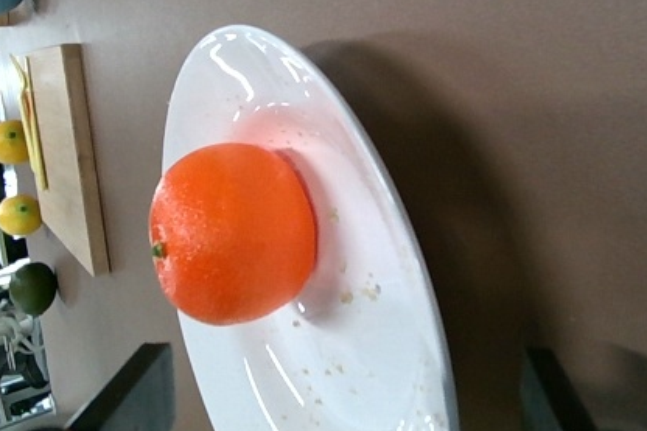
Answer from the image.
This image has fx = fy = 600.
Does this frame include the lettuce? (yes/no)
no

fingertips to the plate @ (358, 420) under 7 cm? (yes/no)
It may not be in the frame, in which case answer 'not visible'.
no

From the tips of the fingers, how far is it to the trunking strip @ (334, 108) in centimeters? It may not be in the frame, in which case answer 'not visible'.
not visible

